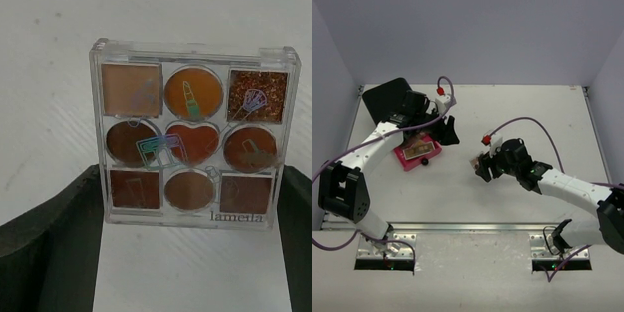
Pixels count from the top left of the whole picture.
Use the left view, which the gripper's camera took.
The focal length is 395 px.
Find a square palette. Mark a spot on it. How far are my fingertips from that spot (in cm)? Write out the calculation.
Where the fingertips would meet: pixel (190, 177), depth ≈ 14.9 cm
Square palette: pixel (193, 135), depth ≈ 13.4 cm
Forward = object depth − fingertip depth = 13.4 − 14.9 = -1.5 cm
Right of the fingertips ≈ 0.1 cm
Down from the fingertips ≈ -1.7 cm
Distance = √(forward² + right² + down²) = √((-1.5)² + 0.1² + (-1.7)²) = 2.3 cm
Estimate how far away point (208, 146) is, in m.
0.136
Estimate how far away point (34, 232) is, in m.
0.084
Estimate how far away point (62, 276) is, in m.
0.093
